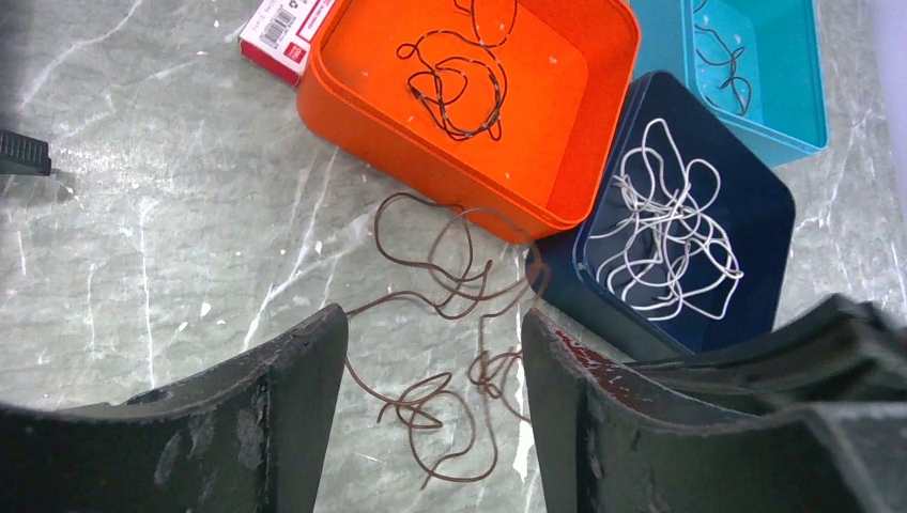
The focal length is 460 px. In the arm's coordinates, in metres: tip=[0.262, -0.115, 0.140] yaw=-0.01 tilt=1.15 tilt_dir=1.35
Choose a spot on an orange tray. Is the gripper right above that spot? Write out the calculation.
Orange tray: pixel (527, 175)
Where the gripper would land: (340, 332)
Error right in the image ≈ 0.126 m
Error up in the image ≈ 0.118 m
Image right, in the arm's axes = (cos(yaw), sin(yaw)) = (cos(-0.01), sin(-0.01)) = (1.000, -0.010)
Image up, in the arm's axes = (-sin(yaw), cos(yaw)) = (0.010, 1.000)
Move = error right · image right + error up · image up = 0.126 · (1.000, -0.010) + 0.118 · (0.010, 1.000) = (0.127, 0.117) m
Goal = tip + move = (0.262, -0.115) + (0.127, 0.117) = (0.389, 0.002) m
Distance to move = √(0.127² + 0.117²) = 0.173 m
Lined up (within 0.02 m)? 0.173 ≥ 0.02, so no
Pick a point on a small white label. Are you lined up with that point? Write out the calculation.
Small white label: pixel (281, 27)
Where the gripper would land: (340, 332)
Error right in the image ≈ -0.050 m
Error up in the image ≈ 0.170 m
Image right, in the arm's axes = (cos(yaw), sin(yaw)) = (cos(-0.01), sin(-0.01)) = (1.000, -0.010)
Image up, in the arm's axes = (-sin(yaw), cos(yaw)) = (0.010, 1.000)
Move = error right · image right + error up · image up = -0.050 · (1.000, -0.010) + 0.170 · (0.010, 1.000) = (-0.048, 0.171) m
Goal = tip + move = (0.262, -0.115) + (-0.048, 0.171) = (0.214, 0.056) m
Distance to move = √((-0.048)² + 0.171²) = 0.178 m
Lined up (within 0.02 m)? 0.178 ≥ 0.02, so no
